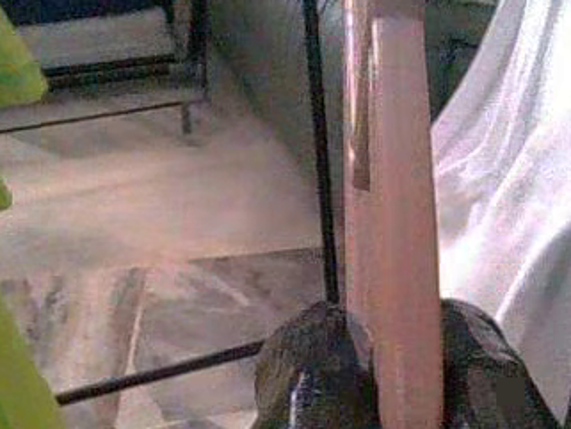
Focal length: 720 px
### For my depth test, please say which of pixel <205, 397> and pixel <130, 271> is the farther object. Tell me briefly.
That's pixel <130, 271>.

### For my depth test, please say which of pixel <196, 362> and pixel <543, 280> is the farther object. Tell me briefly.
That's pixel <196, 362>.

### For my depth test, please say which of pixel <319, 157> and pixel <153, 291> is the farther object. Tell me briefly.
That's pixel <153, 291>.

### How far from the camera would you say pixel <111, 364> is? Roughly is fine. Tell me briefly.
1.00 m from the camera.

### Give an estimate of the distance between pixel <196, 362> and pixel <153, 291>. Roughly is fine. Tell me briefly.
The distance is about 0.18 m.

